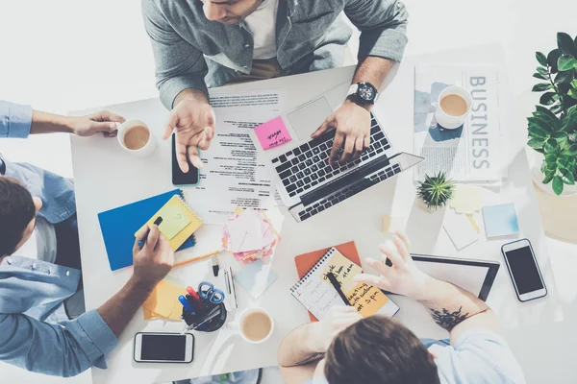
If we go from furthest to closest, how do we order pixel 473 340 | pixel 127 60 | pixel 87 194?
1. pixel 127 60
2. pixel 87 194
3. pixel 473 340

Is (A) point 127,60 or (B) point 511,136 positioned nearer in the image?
(B) point 511,136

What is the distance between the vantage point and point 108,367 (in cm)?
120

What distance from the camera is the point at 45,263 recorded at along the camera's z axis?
1321mm

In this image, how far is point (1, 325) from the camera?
113 cm

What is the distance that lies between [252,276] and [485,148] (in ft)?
2.45

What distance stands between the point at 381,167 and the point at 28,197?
949 mm

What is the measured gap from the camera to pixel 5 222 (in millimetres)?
1094

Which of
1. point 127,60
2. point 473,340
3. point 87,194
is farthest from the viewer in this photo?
point 127,60

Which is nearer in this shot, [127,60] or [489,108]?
[489,108]

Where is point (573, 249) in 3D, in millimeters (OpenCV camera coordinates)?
(1098, 220, 1693)

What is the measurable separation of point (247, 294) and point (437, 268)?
0.52 metres

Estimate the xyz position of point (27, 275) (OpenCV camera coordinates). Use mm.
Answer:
(-767, 244, 1291)

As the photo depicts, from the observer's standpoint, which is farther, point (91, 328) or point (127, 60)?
point (127, 60)

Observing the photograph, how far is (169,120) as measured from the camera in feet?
3.91

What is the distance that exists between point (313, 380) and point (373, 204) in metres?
0.49

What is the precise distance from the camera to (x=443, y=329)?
46.3 inches

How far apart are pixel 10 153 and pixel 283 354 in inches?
65.9

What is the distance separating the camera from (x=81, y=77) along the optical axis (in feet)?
6.83

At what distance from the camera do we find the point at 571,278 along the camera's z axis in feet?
5.49

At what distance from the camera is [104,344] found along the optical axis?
117cm

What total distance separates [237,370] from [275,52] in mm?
974

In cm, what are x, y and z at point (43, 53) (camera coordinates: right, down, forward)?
(-117, -67, 211)
